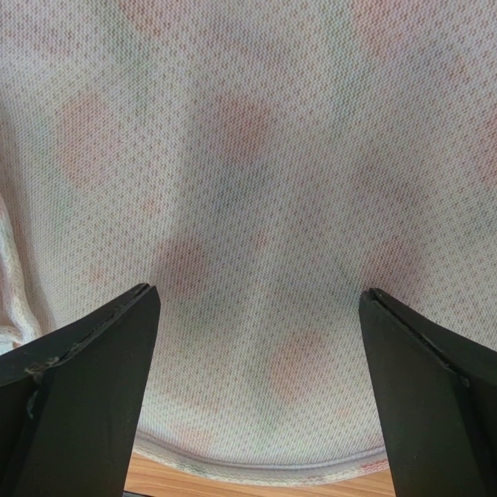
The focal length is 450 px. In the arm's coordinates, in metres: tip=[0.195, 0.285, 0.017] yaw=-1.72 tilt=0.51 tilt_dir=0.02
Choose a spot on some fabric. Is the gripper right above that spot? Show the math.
Fabric: at (259, 295)
Going straight down, the gripper lands at: (259, 289)
Offset right in the image ~ 0.000 m
Offset up in the image ~ -0.003 m
Image right, in the arm's axes = (cos(yaw), sin(yaw)) = (cos(-1.72), sin(-1.72)) = (-0.149, -0.989)
Image up, in the arm's axes = (-sin(yaw), cos(yaw)) = (0.989, -0.149)
Move = offset right * image right + offset up * image up = 0.000 * (-0.149, -0.989) + (-0.003) * (0.989, -0.149) = (-0.003, 0.000) m
New position = tip + move = (0.195, 0.285) + (-0.003, 0.000) = (0.192, 0.285) m
Distance to move = sqrt((-0.003)**2 + 0.000**2) = 0.003 m
Lined up (within 0.02 m)? 0.003 < 0.02, so yes
